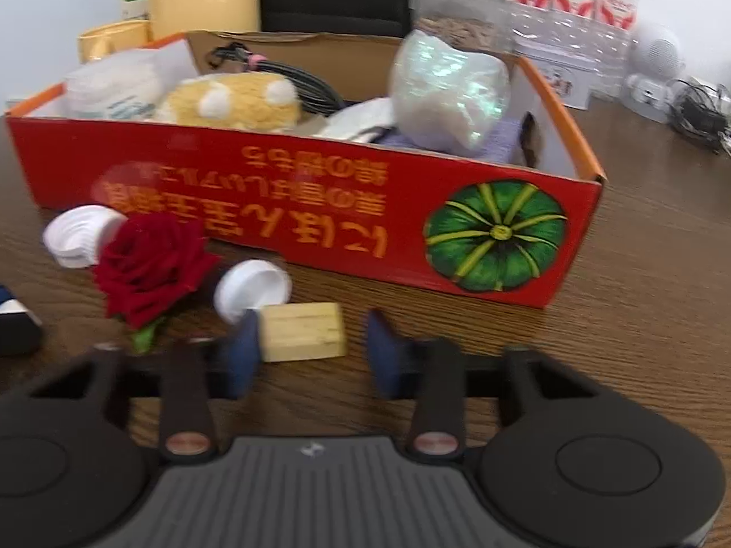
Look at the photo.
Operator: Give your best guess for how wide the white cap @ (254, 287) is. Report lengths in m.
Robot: approximately 0.021 m
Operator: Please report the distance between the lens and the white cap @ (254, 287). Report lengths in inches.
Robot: approximately 6.4 in
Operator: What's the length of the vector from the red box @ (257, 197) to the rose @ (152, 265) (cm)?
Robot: approximately 5.4 cm
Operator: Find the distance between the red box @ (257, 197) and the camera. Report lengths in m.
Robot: approximately 0.185 m
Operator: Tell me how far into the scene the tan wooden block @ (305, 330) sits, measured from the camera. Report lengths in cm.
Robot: approximately 15.8 cm
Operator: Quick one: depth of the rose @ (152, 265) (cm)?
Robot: approximately 16.4 cm
